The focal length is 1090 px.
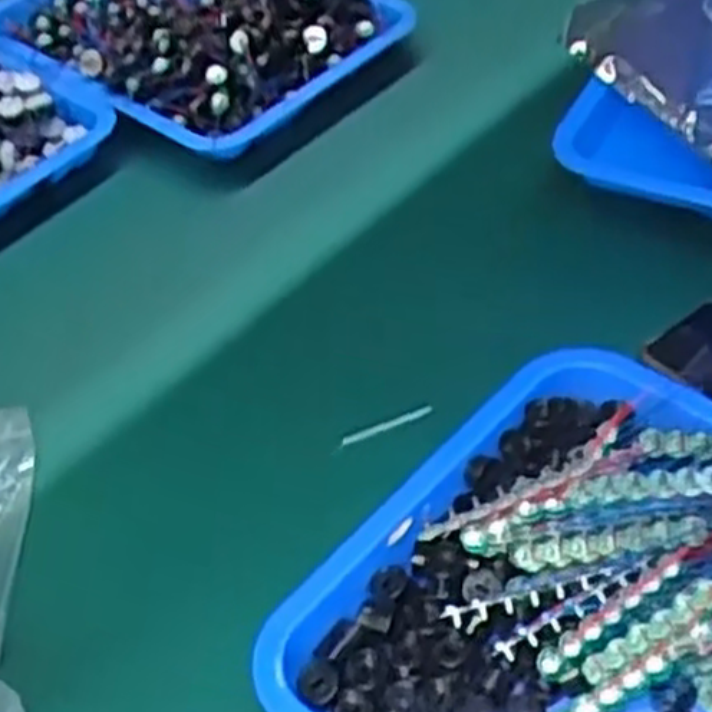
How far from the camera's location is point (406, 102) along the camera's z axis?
88.0cm

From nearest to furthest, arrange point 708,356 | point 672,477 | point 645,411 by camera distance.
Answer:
1. point 672,477
2. point 645,411
3. point 708,356

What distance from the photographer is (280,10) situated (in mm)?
865

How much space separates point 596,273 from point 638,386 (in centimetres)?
14.4

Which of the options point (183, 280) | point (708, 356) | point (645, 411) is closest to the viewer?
point (645, 411)

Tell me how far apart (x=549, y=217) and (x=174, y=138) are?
0.925ft

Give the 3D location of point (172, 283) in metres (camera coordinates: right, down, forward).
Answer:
(-0.143, -0.056, 0.857)

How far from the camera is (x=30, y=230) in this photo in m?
0.81

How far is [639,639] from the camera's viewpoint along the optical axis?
536 mm

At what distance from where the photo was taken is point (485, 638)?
54.7cm

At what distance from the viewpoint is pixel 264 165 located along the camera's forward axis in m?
0.85

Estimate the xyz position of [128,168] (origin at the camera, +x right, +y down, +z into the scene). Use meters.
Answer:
(-0.167, -0.138, 0.811)

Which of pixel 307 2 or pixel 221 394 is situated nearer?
pixel 221 394

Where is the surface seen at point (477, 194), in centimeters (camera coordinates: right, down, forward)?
(8.6, -11.4, 77.6)

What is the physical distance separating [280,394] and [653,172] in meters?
0.28

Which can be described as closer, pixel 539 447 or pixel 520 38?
pixel 539 447

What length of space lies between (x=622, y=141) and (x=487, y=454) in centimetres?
23.9

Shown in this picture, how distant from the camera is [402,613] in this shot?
0.56m

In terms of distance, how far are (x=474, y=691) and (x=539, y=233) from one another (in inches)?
14.03

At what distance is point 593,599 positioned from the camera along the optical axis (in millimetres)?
538

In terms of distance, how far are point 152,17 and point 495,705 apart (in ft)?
2.02

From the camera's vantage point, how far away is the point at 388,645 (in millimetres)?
552

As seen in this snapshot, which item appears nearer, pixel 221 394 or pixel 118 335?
pixel 221 394
